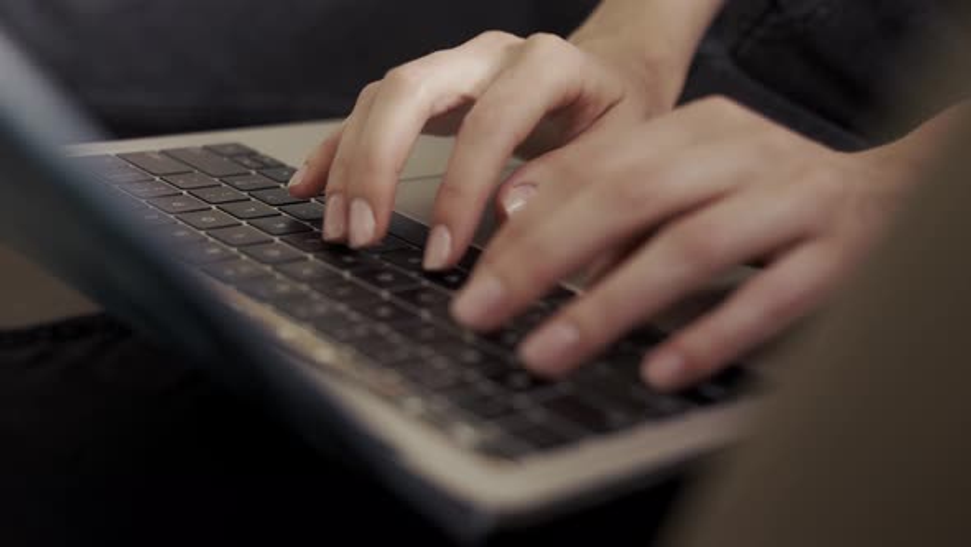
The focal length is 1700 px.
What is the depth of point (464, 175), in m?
0.615
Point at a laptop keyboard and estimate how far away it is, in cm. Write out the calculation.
Location: (384, 307)
Edges: (83, 158), (695, 411)
Apparent size = √((695 - 83)² + (411 - 158)²) = 662 px
Physical size ≈ 22.0 cm
Distance from the camera = focal length × physical size / apparent size = 1700 × 22.0 / 662 = 56.5 cm
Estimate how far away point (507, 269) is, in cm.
53.3
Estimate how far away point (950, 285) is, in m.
0.377
